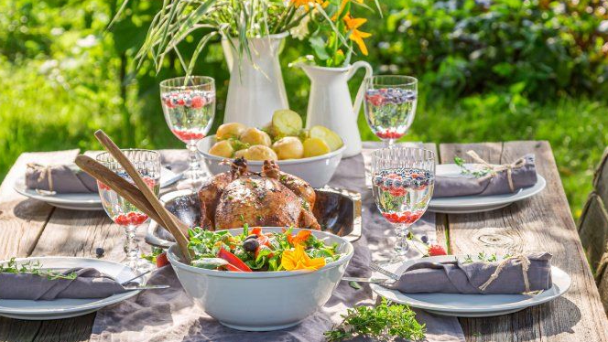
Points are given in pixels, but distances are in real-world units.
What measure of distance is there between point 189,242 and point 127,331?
20 cm

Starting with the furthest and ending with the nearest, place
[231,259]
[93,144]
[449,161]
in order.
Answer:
[93,144] → [449,161] → [231,259]

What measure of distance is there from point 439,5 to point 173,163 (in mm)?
3622

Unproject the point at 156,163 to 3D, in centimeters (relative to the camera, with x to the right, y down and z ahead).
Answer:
(-32, -2, 213)

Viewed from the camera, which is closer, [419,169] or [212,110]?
[419,169]

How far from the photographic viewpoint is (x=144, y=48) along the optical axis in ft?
7.83

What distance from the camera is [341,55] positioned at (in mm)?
2767

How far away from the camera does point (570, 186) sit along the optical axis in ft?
15.5

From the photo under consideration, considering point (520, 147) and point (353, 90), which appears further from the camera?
point (353, 90)

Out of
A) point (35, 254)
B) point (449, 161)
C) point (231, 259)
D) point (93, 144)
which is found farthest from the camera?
point (93, 144)

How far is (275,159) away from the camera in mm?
2407

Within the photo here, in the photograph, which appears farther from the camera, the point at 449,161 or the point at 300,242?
the point at 449,161

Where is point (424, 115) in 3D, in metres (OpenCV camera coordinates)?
(0.66, -0.30, 5.48)

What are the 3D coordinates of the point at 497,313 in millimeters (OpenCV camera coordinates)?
(362, 267, 1875)

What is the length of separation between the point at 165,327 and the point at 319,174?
778 mm

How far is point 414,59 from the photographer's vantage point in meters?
6.00

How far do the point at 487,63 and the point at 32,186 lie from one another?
12.6 feet

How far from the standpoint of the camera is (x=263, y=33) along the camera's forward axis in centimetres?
270

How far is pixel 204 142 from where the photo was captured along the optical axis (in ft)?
8.44

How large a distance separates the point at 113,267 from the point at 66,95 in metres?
4.14

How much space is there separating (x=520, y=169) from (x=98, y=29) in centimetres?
443

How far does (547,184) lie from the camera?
272 cm

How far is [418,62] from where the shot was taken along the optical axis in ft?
19.8
